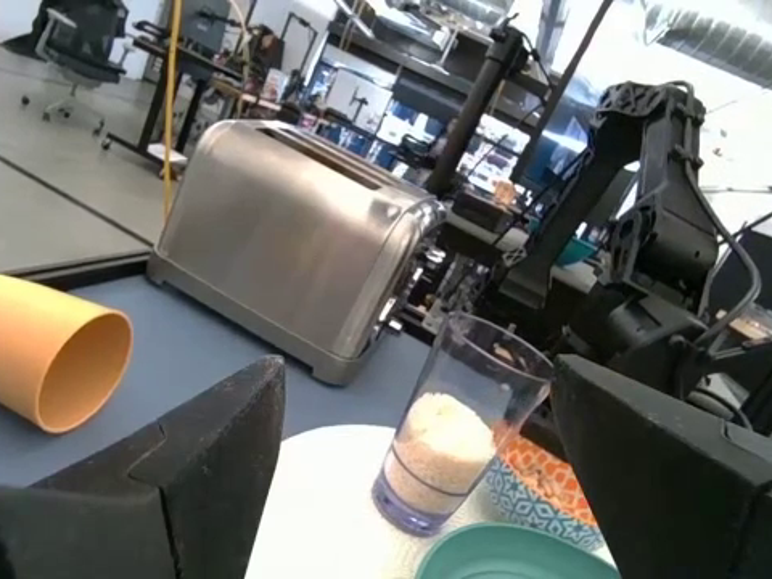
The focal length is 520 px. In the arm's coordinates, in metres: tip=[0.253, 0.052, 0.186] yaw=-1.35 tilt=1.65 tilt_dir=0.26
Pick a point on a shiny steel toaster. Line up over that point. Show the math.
Shiny steel toaster: pixel (303, 242)
Going straight down, the gripper lands: below the picture
Gap right in the picture ≈ -0.056 m
Gap up in the picture ≈ 0.400 m
Picture right, in the arm's axes = (cos(yaw), sin(yaw)) = (cos(-1.35), sin(-1.35)) = (0.219, -0.976)
Picture up, in the arm's axes = (-sin(yaw), cos(yaw)) = (0.976, 0.219)
Move = gap right * picture right + gap up * picture up = -0.056 * (0.219, -0.976) + 0.400 * (0.976, 0.219) = (0.378, 0.142) m
Target = tip + move = (0.253, 0.052) + (0.378, 0.142) = (0.631, 0.194) m
Distance to move = sqrt(0.378^2 + 0.142^2) = 0.404 m
Lined up before the move (within 0.02 m)? 0.404 >= 0.02, so no
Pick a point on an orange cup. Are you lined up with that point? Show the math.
Orange cup: pixel (20, 341)
Going straight down, the gripper lands: below the picture
Gap right in the picture ≈ -0.168 m
Gap up in the picture ≈ 0.174 m
Picture right, in the arm's axes = (cos(yaw), sin(yaw)) = (cos(-1.35), sin(-1.35)) = (0.219, -0.976)
Picture up, in the arm's axes = (-sin(yaw), cos(yaw)) = (0.976, 0.219)
Move = gap right * picture right + gap up * picture up = -0.168 * (0.219, -0.976) + 0.174 * (0.976, 0.219) = (0.133, 0.202) m
Target = tip + move = (0.253, 0.052) + (0.133, 0.202) = (0.386, 0.254) m
Distance to move = sqrt(0.133^2 + 0.202^2) = 0.242 m
Lined up (within 0.02 m)? 0.242 >= 0.02, so no
